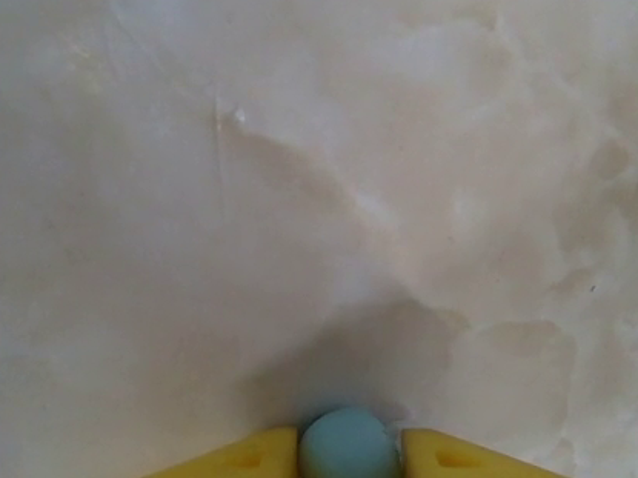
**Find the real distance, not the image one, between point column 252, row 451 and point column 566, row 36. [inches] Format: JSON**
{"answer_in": 2.9}

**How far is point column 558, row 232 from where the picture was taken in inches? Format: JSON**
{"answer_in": 4.0}

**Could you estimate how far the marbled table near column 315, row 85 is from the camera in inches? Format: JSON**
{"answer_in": 2.7}

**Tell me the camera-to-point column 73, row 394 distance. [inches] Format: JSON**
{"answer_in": 2.8}

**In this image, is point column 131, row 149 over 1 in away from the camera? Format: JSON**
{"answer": true}

